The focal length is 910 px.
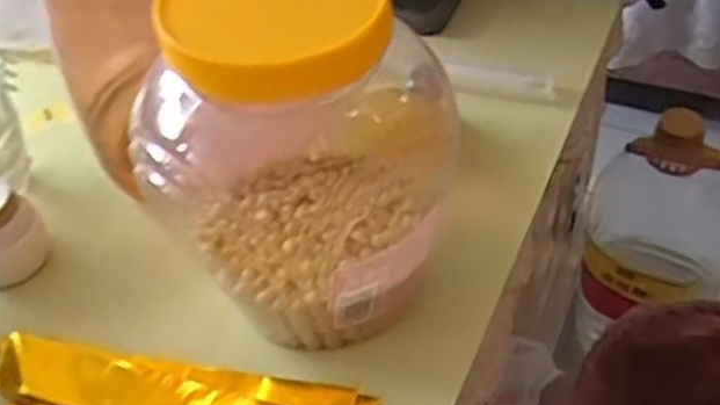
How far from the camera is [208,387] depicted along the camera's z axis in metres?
0.463

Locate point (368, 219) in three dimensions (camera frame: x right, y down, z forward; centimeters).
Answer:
(0.5, 0.9, 48.5)

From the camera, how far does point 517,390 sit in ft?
2.673

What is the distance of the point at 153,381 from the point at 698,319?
482mm

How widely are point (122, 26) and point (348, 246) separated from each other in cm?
15.6

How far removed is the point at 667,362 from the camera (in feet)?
2.452

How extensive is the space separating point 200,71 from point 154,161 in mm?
53

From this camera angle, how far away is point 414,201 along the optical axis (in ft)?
1.655

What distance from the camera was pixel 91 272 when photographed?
56.4 centimetres

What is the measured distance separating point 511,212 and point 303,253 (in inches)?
6.33

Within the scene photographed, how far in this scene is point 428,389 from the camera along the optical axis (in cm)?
46.8

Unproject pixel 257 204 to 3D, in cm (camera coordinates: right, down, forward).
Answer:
(-5.3, 0.1, 49.5)

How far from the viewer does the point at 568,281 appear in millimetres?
1030

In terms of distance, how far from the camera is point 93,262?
567 mm

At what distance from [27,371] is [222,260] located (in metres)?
0.108

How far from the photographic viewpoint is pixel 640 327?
0.754 meters

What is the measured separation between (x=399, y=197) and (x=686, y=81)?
0.878 m

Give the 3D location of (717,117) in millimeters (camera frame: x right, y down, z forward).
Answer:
(510, -122, 1241)
